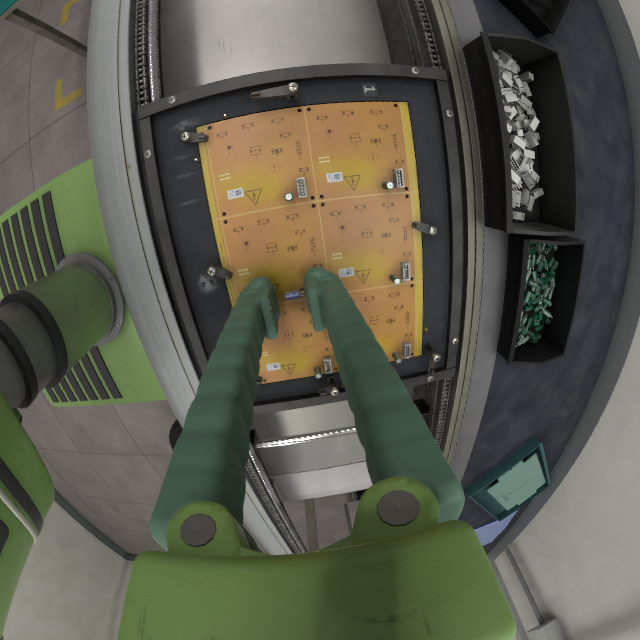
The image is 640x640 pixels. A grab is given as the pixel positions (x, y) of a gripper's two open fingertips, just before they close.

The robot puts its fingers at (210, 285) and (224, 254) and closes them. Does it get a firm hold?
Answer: Yes

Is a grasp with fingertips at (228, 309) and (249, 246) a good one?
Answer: No

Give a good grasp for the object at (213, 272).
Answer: [[199, 273], [241, 267]]

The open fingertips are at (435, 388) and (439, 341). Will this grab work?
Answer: No

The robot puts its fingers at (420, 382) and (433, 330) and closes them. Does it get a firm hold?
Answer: Yes

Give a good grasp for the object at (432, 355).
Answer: [[412, 355], [444, 354]]

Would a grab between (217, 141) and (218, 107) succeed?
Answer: No

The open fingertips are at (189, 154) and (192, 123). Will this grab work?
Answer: Yes

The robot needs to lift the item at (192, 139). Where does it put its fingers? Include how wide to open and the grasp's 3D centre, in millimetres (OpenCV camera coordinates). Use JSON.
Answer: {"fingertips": [[169, 126], [223, 153]], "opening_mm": 54, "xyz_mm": [-95, -138, 179]}

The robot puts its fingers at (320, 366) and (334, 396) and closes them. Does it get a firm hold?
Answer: Yes

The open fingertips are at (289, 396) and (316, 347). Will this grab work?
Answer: No

